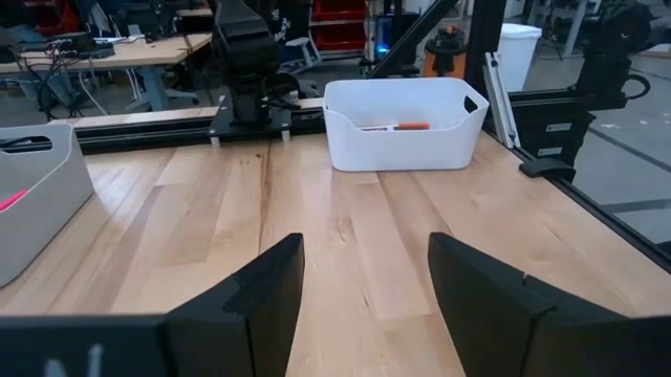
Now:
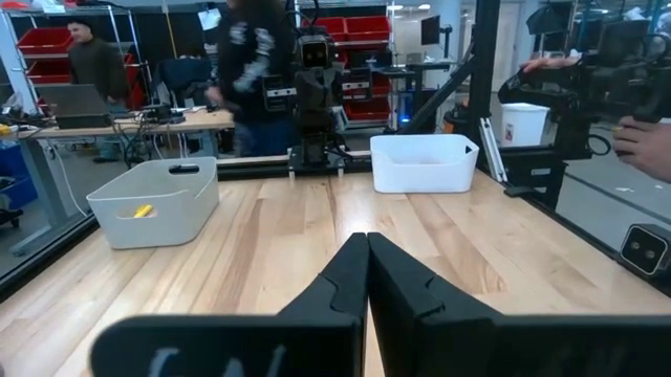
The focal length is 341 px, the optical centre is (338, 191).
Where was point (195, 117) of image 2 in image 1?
[129, 50]
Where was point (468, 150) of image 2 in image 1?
[469, 104]
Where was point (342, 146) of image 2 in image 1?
[294, 92]
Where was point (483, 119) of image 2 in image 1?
[490, 55]
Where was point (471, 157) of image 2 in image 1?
[476, 118]
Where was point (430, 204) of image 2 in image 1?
[413, 193]
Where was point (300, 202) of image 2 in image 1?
[217, 192]
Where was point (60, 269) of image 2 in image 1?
out of view
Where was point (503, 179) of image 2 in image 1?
[515, 144]
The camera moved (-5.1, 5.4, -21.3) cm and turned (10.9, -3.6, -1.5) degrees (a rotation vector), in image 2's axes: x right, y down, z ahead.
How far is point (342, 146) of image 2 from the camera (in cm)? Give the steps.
Match in image 1: (294, 92)
Lens distortion: small
Corrected for the turn = (294, 92) rotated by (-10.9, 3.6, 1.5) degrees = (319, 159)
Parallax in x = 319 - 342 = -23 px
Pixels from centre = 319 - 338 = -19 px
Depth = (focal length · move right - pixels from centre · move ahead) / parallax = (341 · (-5.1) - (-19) · (-21.3)) / (-23) = (-1739.1 - 404.7) / (-23) = -2143.8 / (-23) = 93.2 cm
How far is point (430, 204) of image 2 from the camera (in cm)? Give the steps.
Match in image 1: (413, 193)
Lens distortion: small
Corrected for the turn = (413, 193) rotated by (-10.9, 3.6, 1.5) degrees = (437, 262)
Parallax in y = 262 - 204 = 58 px
Pixels from centre = 262 - 191 = 71 px
Depth = (focal length · move down - pixels from centre · move ahead) / parallax = (341 · 5.4 - 71 · (-21.3)) / 58 = (1841.4 - (-1512.3)) / 58 = 3353.7 / 58 = 57.8 cm
